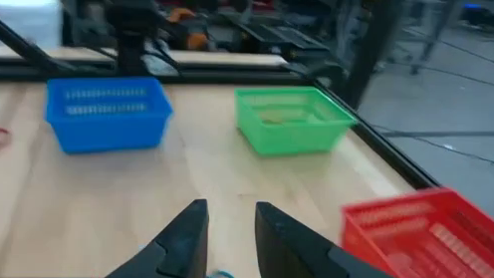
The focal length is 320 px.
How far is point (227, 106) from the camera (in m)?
0.572
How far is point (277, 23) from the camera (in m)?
3.449
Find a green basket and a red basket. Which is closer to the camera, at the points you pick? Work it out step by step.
Green basket: pixel (296, 134), depth ≈ 43.9 cm
Red basket: pixel (424, 236), depth ≈ 35.6 cm
Compare the depths: 35.6 < 43.9
Answer: red basket
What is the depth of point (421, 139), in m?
2.390
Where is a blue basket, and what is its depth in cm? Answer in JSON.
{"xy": [90, 100], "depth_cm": 47.6}
